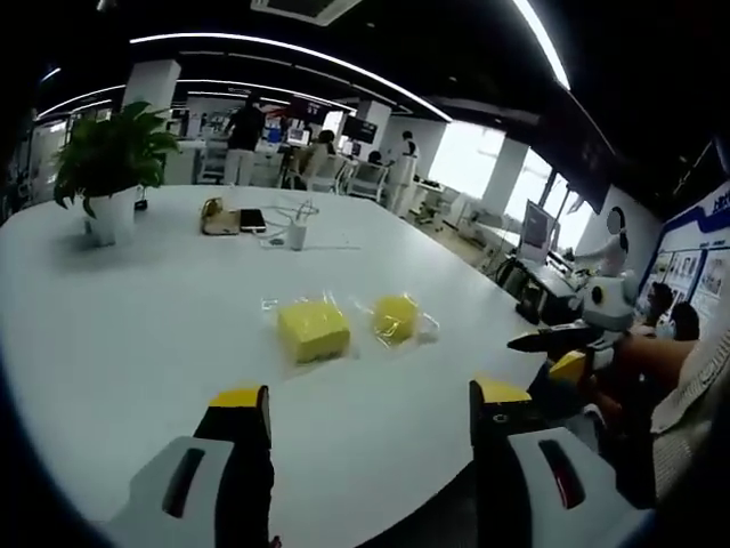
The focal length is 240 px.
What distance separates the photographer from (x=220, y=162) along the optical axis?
237.8cm

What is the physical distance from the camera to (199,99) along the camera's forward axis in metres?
3.309

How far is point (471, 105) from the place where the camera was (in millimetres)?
3603

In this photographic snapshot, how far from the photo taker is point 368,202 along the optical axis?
1335 mm

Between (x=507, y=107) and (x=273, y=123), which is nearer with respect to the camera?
(x=507, y=107)

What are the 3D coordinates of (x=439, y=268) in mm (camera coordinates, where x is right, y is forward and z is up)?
(230, 771, 17)

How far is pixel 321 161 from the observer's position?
2517mm

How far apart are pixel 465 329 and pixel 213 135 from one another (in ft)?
10.894

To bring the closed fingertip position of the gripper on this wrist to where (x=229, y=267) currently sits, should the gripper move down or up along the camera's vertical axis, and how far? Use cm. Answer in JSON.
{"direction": "up", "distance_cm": 6.3}

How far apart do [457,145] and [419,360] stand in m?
5.944

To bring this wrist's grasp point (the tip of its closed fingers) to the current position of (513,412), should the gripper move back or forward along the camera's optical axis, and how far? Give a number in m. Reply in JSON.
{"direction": "back", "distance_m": 0.062}

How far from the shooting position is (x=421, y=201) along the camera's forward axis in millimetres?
4891

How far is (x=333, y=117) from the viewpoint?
220.50 inches

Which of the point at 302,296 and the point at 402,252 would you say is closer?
the point at 302,296

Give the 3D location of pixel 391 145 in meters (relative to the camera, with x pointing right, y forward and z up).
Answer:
(0.650, 6.410, 3.795)

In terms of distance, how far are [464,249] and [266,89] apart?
5.880 metres

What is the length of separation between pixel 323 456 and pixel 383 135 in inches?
304.51

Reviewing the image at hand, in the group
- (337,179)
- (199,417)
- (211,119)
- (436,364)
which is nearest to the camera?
(199,417)

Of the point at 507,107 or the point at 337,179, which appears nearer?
the point at 337,179

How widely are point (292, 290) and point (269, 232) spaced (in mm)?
269

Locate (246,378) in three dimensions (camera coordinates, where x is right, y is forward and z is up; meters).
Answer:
(-0.154, 0.254, -0.131)

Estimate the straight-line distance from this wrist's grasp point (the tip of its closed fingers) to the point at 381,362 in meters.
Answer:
0.245

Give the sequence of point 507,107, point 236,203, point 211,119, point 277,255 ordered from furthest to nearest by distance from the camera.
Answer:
point 211,119
point 507,107
point 236,203
point 277,255

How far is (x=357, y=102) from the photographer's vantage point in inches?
231.19

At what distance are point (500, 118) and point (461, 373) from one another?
205.83 inches

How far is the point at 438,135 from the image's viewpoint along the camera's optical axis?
5.274 meters

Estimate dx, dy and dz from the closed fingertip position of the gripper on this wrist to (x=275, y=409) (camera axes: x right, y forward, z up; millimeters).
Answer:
(-107, 108, -106)
